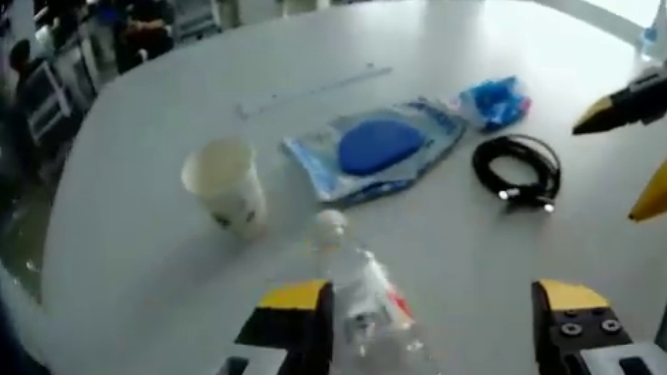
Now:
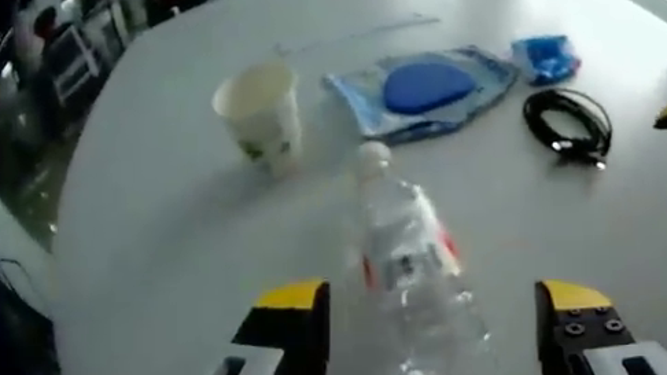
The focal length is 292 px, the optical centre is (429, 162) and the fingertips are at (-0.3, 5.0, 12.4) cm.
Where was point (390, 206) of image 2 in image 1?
[345, 272]
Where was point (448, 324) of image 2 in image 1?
[406, 367]
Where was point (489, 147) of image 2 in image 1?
[439, 202]
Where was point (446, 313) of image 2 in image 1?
[401, 360]
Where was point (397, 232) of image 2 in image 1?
[352, 294]
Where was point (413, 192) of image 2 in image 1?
[366, 258]
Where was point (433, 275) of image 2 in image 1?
[385, 330]
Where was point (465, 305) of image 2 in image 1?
[418, 352]
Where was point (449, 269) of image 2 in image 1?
[400, 324]
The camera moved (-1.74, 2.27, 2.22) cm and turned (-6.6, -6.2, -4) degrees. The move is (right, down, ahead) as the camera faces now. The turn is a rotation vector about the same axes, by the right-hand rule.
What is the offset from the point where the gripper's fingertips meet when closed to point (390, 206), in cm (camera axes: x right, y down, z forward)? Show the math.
In image 1: (345, 272)
Lens distortion: too large to triangulate
Depth by eye ≈ 16.8 cm
Right of the camera = (x − centre x) × depth / focal length = (390 − 429) × 16.8 / 292 = -2.2 cm
Down from the camera = (y − centre y) × depth / focal length = (206 − 162) × 16.8 / 292 = 2.5 cm
Offset = (right, down, depth) − fingertips = (-2.2, 2.5, 16.8) − (-0.3, 5.0, 12.4) = (-1.9, -2.5, 4.4) cm
Would the fingertips close on that exact spot? no
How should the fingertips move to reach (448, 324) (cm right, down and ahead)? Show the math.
In image 1: (406, 367)
Lens distortion: too large to triangulate
Depth by eye ≈ 13.7 cm
Right of the camera ≈ 1.0 cm
Down from the camera ≈ 8.6 cm
Offset = (right, down, depth) − fingertips = (1.0, 8.6, 13.7) − (-0.3, 5.0, 12.4) = (1.3, 3.6, 1.3) cm
Would the fingertips close on that exact spot? no
